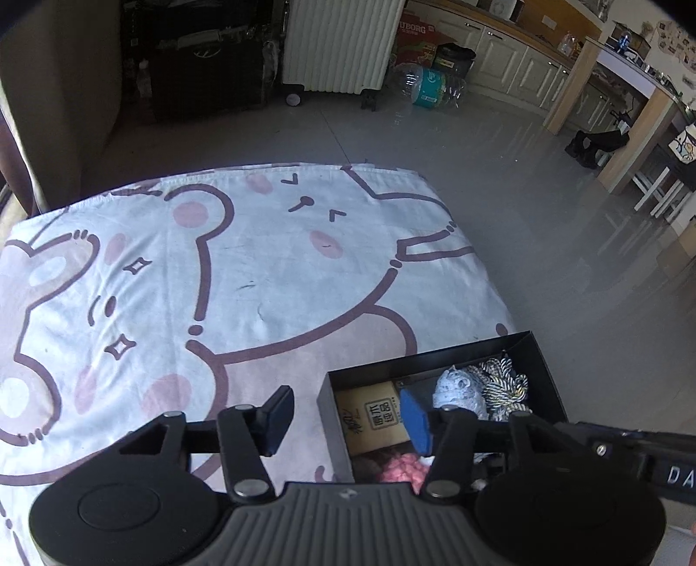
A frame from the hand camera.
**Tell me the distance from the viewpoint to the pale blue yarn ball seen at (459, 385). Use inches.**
10.2 in.

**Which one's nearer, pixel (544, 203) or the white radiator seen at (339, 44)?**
The white radiator seen at (339, 44).

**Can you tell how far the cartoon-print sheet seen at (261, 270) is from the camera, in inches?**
13.1 in.

